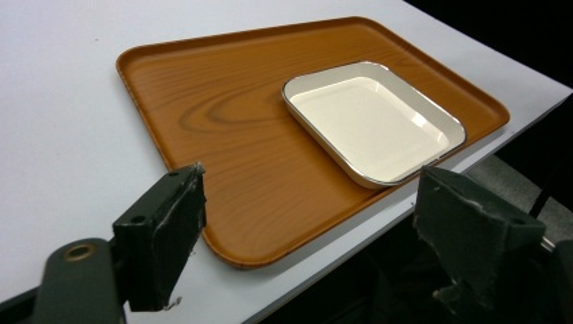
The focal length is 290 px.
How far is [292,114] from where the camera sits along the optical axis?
28.7cm

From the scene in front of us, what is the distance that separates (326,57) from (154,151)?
25.2 cm

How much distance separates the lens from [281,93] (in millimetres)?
288

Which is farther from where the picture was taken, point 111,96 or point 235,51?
point 235,51

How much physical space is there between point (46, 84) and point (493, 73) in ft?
1.848

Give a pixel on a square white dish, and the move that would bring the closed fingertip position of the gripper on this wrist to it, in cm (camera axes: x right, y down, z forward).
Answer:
(372, 122), offset (8.1, -5.0, 19.6)

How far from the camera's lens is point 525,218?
64 millimetres

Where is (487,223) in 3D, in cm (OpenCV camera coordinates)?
(4.5, 1.4, 6.6)

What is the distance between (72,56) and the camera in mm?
298

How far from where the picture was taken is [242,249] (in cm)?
19.5

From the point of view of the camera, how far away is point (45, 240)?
0.579 feet

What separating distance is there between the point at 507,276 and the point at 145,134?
0.254m

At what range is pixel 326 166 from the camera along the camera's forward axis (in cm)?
25.7

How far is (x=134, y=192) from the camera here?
8.25 inches

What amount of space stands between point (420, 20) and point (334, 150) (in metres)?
0.428

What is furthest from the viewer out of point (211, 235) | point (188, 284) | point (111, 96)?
point (111, 96)

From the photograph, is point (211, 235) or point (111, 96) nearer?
point (211, 235)

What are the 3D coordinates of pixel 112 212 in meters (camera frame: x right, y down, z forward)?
(-0.117, 0.034, 0.196)

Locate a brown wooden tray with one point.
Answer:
[230, 115]
